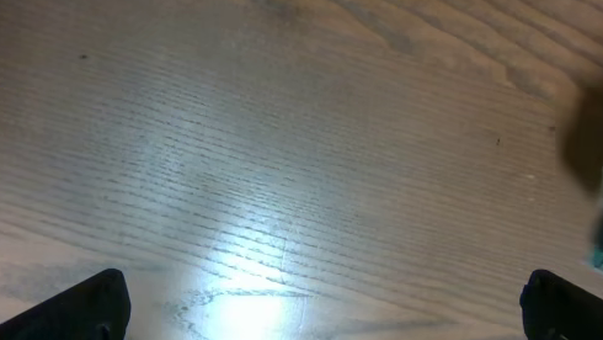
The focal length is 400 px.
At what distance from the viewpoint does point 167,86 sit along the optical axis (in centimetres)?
24.1

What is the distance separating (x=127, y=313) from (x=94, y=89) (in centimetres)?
18.0

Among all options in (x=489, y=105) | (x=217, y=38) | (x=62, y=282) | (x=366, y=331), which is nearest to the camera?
(x=217, y=38)

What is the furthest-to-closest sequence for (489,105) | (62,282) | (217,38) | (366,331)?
(366,331), (62,282), (489,105), (217,38)

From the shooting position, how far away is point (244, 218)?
0.273m

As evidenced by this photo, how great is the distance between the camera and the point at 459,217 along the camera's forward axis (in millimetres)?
280

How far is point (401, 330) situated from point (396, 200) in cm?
11.2

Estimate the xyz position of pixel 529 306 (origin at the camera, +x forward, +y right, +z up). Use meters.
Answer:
(0.092, 0.053, -0.032)

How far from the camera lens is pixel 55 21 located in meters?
0.226

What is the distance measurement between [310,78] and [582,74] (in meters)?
0.179

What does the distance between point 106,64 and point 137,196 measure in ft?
0.274

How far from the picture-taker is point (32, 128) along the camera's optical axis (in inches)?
9.69

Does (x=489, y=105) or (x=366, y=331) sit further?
(x=366, y=331)

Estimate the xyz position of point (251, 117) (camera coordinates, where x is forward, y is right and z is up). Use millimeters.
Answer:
(249, -31, 33)

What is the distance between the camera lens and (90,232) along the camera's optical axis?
0.271 m

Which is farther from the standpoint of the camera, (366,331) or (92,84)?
(366,331)

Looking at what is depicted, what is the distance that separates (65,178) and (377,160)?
19.8cm

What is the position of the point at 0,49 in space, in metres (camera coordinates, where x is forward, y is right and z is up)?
(0.230, -0.170, 0.068)

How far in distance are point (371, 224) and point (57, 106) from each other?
21.1cm

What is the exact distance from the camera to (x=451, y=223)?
0.924ft

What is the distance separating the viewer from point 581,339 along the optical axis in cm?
7.4

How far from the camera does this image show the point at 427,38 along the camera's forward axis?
0.779 feet
